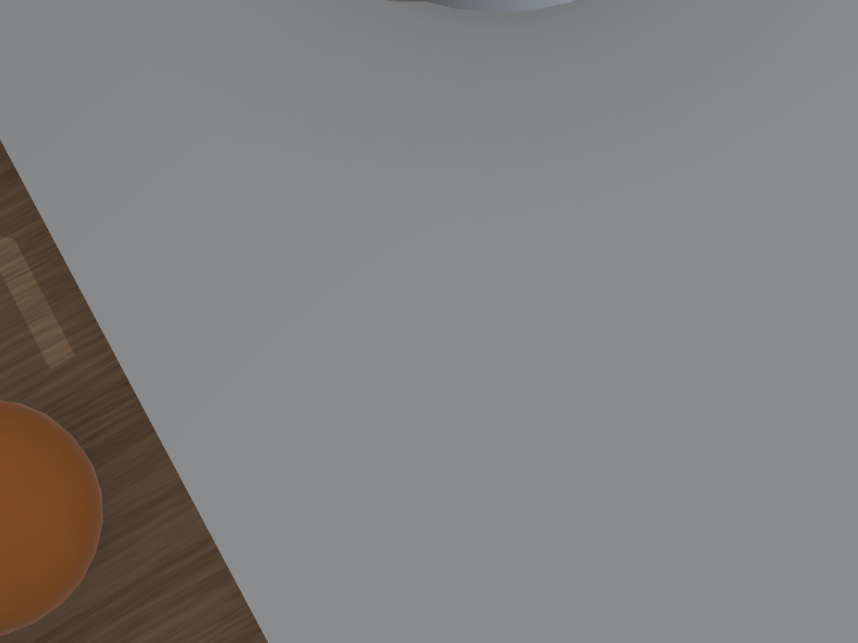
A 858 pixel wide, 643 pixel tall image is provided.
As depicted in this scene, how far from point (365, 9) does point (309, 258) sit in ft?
0.161

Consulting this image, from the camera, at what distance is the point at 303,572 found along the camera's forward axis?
237 millimetres

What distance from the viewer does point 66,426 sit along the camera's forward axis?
56.3cm

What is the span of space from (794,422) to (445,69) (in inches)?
3.40

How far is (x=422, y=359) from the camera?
0.248 m

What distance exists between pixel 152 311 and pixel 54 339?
1.110 ft

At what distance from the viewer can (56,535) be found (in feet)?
1.603

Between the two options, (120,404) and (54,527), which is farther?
(120,404)

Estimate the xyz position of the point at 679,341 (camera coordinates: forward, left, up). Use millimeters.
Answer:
(250, -42, -3)

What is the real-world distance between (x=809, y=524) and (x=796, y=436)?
15 mm

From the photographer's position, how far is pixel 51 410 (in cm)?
56.5

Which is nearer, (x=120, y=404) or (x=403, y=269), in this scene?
(x=403, y=269)

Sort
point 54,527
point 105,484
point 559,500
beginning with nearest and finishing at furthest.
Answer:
1. point 559,500
2. point 54,527
3. point 105,484

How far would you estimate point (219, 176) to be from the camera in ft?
0.847

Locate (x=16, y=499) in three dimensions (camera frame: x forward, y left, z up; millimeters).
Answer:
(482, 133, -58)

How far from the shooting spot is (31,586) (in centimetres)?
48.8

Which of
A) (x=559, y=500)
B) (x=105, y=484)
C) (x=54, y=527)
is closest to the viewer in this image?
(x=559, y=500)

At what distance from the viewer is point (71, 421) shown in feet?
1.849

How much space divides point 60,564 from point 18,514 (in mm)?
24

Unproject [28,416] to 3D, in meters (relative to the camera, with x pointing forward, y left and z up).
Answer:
(0.505, 0.136, -0.032)

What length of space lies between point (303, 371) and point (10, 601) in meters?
0.278

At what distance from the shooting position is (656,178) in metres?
0.259
